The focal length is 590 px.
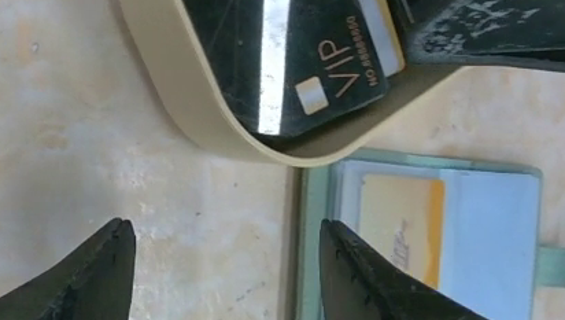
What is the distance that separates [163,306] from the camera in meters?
0.201

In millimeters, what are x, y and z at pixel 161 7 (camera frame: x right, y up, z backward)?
(-34, 42, -161)

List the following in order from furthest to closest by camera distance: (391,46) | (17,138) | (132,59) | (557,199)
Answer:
(557,199)
(391,46)
(132,59)
(17,138)

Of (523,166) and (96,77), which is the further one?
(523,166)

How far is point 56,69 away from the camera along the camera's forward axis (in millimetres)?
178

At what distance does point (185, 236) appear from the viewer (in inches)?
8.10

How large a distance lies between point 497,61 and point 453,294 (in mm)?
128

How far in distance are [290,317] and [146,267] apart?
66 mm

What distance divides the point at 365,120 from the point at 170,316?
0.095m

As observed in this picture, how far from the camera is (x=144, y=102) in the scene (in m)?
0.196

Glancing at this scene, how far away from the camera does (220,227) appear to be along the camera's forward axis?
0.214 metres

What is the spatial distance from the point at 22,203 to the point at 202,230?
63mm

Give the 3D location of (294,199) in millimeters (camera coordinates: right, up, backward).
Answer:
(4, -16, -235)

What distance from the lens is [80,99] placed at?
7.19 inches

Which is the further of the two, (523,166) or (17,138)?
(523,166)

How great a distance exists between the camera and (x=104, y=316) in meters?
0.109

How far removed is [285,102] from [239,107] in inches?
0.63

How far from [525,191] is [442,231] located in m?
0.065

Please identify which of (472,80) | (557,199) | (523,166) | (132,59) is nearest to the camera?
(132,59)

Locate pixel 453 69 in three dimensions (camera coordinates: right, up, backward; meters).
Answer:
(0.062, 0.033, -0.223)

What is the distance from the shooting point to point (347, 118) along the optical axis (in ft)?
0.693

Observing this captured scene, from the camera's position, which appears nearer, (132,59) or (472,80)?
(132,59)

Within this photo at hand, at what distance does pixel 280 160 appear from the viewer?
17.5 cm
